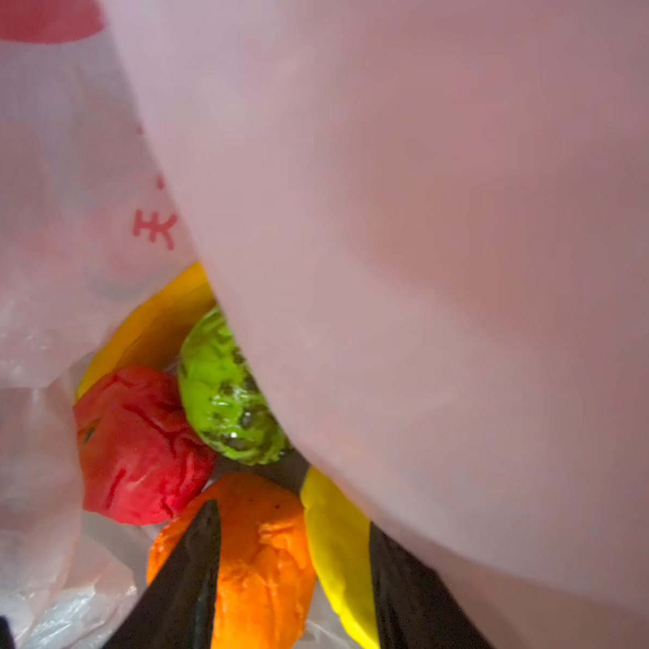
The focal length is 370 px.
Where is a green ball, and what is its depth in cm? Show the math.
Pixel: (232, 420)
Opposite edges: (188, 335), (255, 464)
Span in the image = √((255 − 188)² + (464 − 335)²) = 145 px
Actual span ≈ 5.6 cm
Depth = focal length × actual span / span in the image = 370 × 5.6 / 145 = 14.3 cm
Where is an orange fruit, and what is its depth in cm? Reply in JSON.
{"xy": [265, 582], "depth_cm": 13.8}
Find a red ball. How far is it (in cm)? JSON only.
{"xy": [146, 461], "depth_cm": 15.3}
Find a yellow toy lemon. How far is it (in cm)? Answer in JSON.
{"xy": [337, 523], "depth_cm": 12.5}
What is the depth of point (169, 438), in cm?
16.0
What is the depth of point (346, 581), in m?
0.120
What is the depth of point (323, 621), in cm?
16.7
